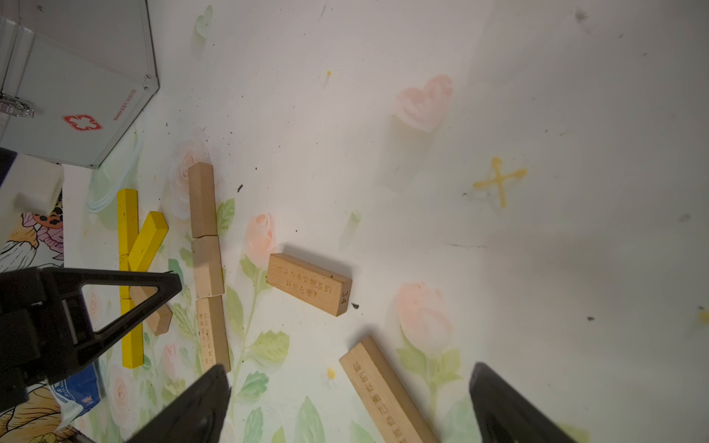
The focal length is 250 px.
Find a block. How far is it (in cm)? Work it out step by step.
Position in the image: (400, 422)
Edges: (367, 410), (403, 388)
Apparent span = √((403 - 367)² + (410 - 388)²) = 42 px
Physical span ≈ 2.8 cm
Depth = focal length · physical span / apparent span = 250 · 2.8 / 42 = 16.7 cm
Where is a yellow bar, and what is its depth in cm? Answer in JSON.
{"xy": [153, 231], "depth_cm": 31.9}
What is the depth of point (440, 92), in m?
0.160
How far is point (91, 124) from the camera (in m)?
0.366
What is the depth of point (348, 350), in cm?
19.1
